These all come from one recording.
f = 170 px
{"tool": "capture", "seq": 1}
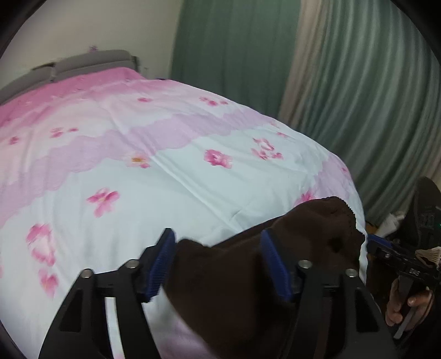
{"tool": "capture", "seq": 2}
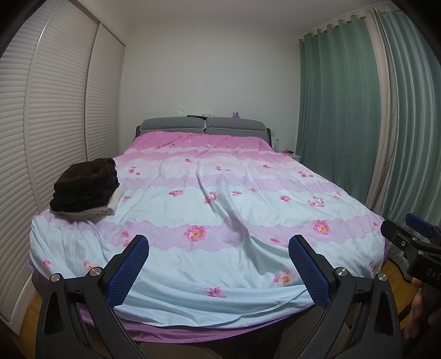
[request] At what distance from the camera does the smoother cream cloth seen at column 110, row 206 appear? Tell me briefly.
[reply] 22.0 in from the camera.
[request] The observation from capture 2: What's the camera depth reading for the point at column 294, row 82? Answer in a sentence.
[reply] The point at column 294, row 82 sits about 86.2 in away.
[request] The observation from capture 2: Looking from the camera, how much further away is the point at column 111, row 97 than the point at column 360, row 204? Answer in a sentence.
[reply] I'd say 44.5 in.
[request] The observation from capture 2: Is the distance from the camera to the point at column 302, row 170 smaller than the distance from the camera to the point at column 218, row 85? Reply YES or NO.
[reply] YES.
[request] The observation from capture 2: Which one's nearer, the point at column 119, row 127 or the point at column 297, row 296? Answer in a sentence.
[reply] The closer one is the point at column 297, row 296.
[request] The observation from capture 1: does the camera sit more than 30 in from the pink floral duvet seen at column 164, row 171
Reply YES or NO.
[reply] NO.
